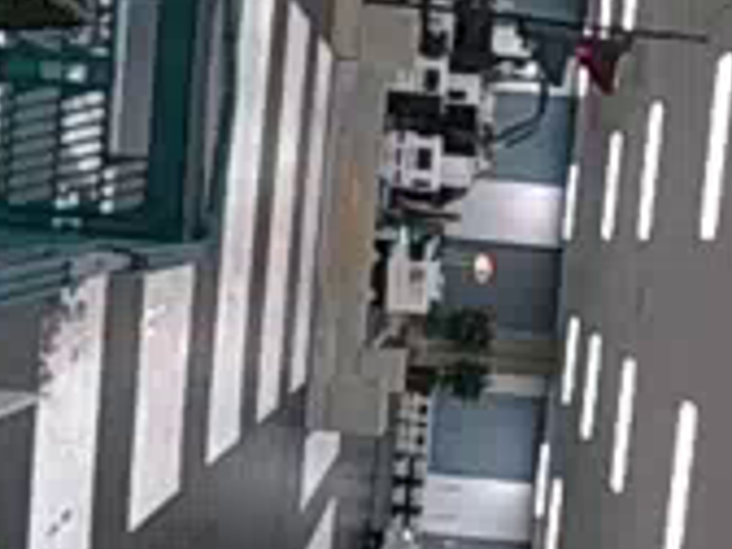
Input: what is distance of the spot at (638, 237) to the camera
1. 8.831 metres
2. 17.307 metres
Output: 1.
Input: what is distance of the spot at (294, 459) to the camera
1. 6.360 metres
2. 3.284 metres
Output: 1.
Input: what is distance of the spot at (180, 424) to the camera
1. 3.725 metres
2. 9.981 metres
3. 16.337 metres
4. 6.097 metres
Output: 1.
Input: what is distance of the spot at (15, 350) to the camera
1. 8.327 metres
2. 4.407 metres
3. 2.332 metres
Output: 3.
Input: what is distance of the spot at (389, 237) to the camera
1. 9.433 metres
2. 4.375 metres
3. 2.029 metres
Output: 1.
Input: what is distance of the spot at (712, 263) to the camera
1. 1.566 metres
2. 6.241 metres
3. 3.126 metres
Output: 2.
